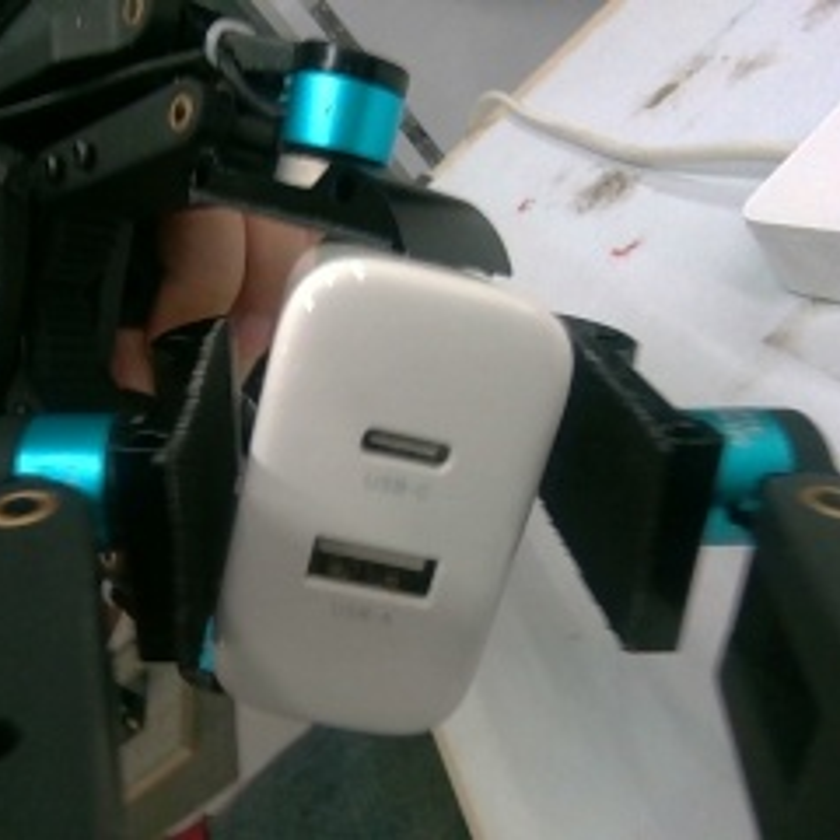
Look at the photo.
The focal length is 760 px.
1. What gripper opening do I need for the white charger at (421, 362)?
In reality, the white charger at (421, 362) is 1.3 inches wide.
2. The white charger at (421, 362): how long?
A ruler laid along the white charger at (421, 362) would read about 2.2 inches.
